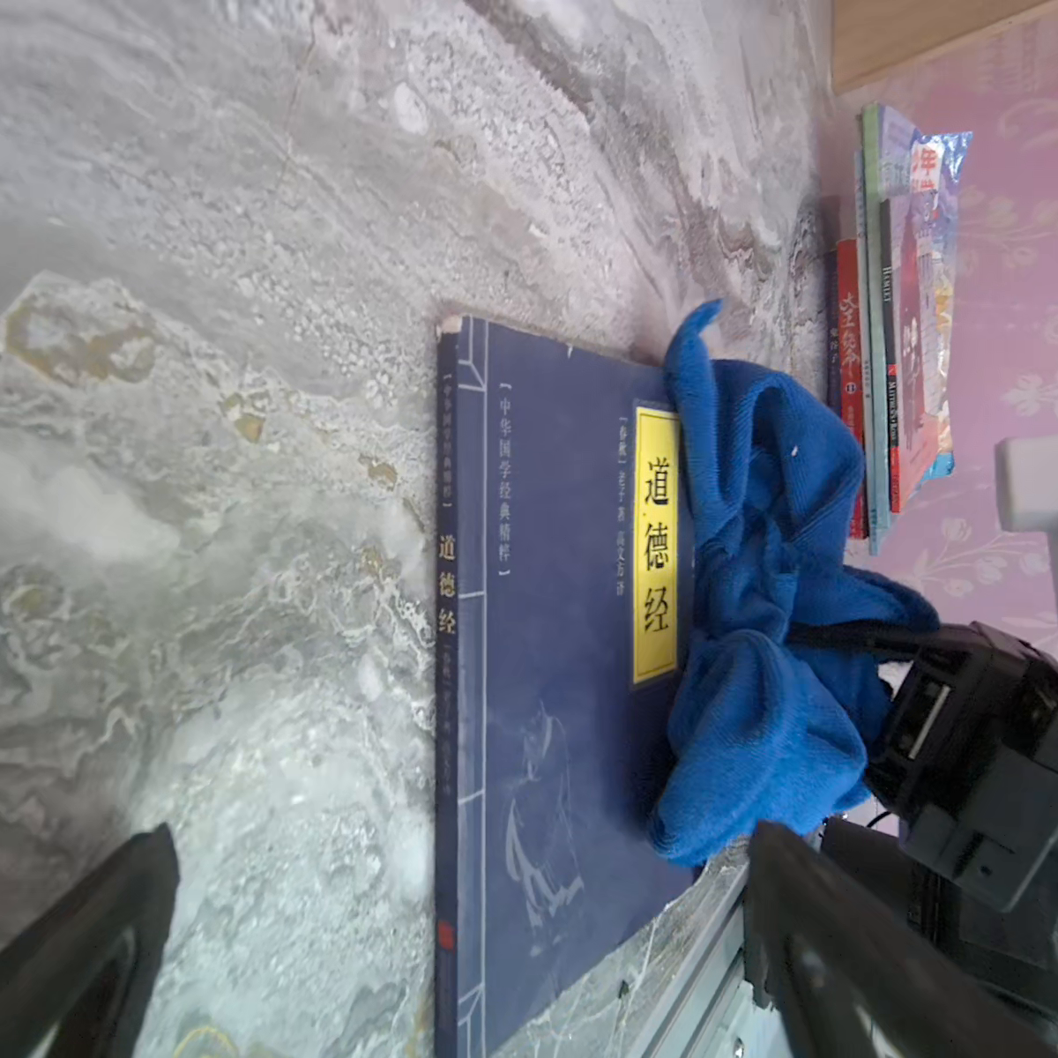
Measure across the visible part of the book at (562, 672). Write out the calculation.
Physical size ≈ 18.9 cm
Opposite edges: (562, 990), (564, 343)
Apparent size = sqrt((564 - 562)^2 + (990 - 343)^2) = 647 px
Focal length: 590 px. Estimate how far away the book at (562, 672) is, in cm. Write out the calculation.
Distance = focal length * physical size / apparent size = 590 * 18.9 / 647 = 17.2 cm
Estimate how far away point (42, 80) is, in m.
0.090
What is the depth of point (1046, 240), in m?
0.515
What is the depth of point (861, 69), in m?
0.422
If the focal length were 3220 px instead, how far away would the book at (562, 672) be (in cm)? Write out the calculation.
Distance = focal length * physical size / apparent size = 3220 * 18.9 / 647 = 94.1 cm
